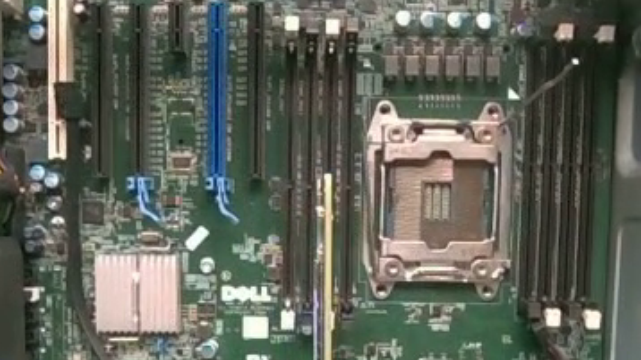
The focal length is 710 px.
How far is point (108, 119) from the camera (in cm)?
37.1
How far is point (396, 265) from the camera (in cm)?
37.0
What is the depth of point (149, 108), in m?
0.372
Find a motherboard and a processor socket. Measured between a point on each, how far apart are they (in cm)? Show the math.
Motherboard: pixel (317, 138), depth: about 37.0 cm
Processor socket: pixel (437, 174), depth: about 36.8 cm
Gap across the image: about 6.5 cm
Depth gap = 37.0 - 36.8 = 0.2 cm
Total distance = sqrt(gap across the image^2 + depth gap^2) = sqrt(6.5^2 + 0.2^2) = 6.5 cm
